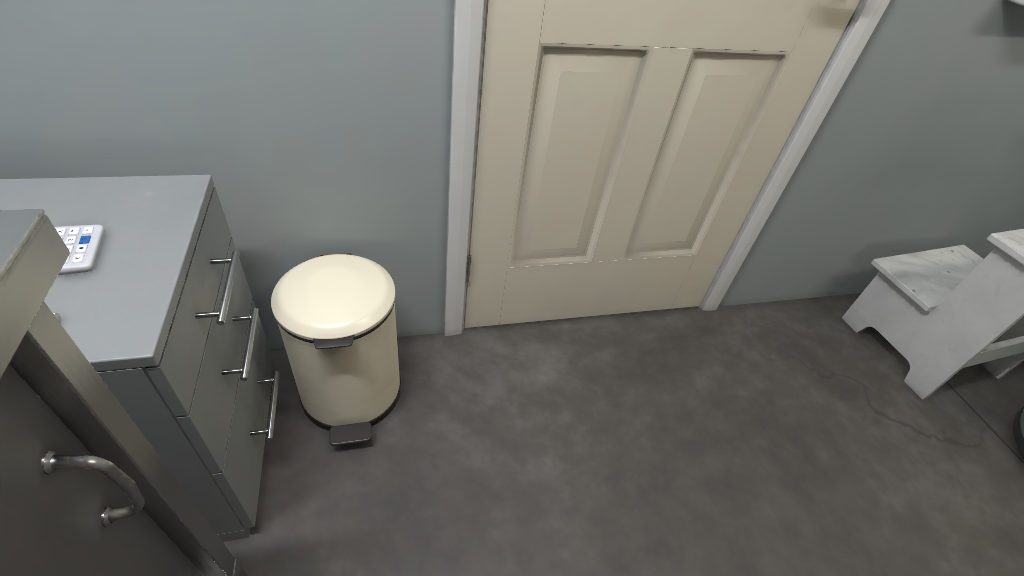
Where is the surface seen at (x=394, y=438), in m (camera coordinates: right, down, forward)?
(-0.286, 0.366, 1.263)

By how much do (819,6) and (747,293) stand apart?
35.26 inches

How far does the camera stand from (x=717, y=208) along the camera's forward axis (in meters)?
1.409

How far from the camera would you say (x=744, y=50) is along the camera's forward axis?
43.11 inches

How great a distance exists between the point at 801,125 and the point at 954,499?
3.351ft

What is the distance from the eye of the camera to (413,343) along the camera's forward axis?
1477 millimetres

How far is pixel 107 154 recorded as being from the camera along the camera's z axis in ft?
3.143

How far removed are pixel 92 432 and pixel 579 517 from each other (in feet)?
3.120

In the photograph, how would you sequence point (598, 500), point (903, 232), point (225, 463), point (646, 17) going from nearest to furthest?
point (225, 463) < point (646, 17) < point (598, 500) < point (903, 232)

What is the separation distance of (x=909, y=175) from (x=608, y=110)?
0.991 metres

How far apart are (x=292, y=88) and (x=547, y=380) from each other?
935 mm

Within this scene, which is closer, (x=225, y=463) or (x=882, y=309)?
(x=225, y=463)

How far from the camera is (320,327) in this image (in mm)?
1011

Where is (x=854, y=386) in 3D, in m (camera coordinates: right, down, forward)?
(1.021, 0.294, 1.547)

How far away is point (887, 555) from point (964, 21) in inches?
48.02

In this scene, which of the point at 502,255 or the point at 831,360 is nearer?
the point at 502,255

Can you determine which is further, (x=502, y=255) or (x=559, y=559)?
(x=502, y=255)

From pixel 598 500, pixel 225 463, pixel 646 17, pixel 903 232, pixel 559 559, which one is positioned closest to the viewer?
pixel 225 463

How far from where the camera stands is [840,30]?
111.0 cm

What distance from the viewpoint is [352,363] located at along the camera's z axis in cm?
108.7

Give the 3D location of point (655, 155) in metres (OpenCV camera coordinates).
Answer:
(0.342, -0.316, 1.237)

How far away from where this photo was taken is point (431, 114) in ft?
3.413

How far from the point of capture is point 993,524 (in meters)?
1.278
